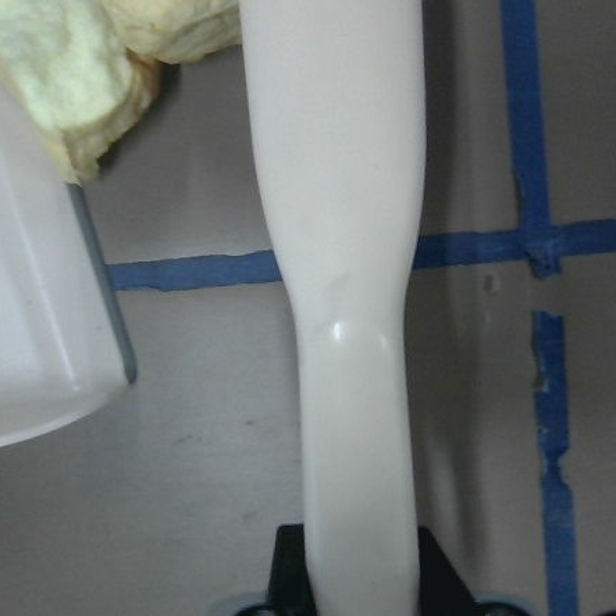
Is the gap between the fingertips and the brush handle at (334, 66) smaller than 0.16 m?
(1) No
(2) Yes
(2)
